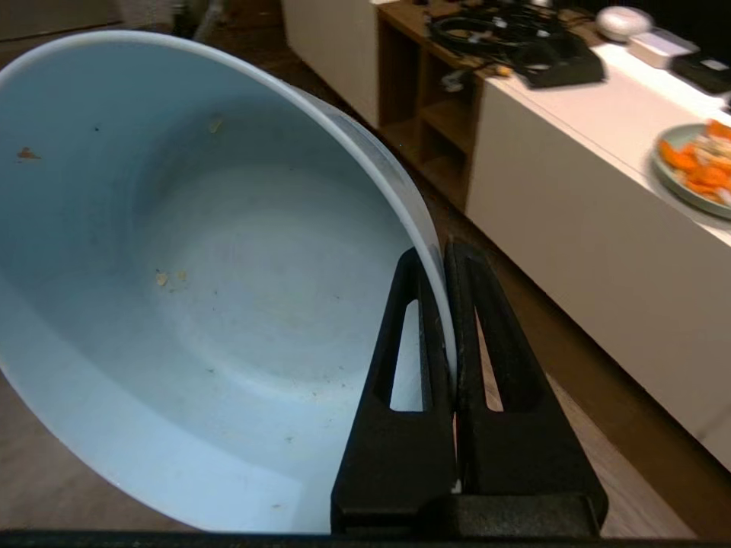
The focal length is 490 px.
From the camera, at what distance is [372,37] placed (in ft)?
3.728

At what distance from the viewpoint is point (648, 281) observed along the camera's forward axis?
0.653 m

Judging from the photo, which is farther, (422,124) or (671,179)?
(422,124)

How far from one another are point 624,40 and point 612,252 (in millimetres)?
462

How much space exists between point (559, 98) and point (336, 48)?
80.9 cm

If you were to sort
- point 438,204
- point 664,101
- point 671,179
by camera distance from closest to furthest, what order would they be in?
point 671,179, point 664,101, point 438,204

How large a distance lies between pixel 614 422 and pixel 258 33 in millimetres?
1950

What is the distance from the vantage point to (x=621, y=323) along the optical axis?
73.5 centimetres

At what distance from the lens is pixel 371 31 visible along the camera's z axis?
3.712ft

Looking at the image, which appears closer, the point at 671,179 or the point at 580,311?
the point at 671,179

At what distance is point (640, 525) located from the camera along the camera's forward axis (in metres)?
0.709

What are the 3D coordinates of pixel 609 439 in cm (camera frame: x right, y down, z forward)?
(41.6, 28.3, 80.2)

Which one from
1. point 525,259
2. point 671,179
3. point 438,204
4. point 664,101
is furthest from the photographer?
point 438,204

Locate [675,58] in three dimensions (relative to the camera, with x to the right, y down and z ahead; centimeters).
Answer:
(53.2, -37.1, 80.1)

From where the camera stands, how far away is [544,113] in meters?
0.727

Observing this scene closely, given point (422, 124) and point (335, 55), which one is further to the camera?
point (335, 55)

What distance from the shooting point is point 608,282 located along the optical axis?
2.380 ft

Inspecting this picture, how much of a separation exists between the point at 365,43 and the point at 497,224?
1.898ft

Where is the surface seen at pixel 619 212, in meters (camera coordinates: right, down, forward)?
(0.352, -0.085, 0.654)

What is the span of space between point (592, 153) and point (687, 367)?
32.7 centimetres

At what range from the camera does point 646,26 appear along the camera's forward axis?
865mm

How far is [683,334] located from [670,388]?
0.358ft

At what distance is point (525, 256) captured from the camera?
903 millimetres
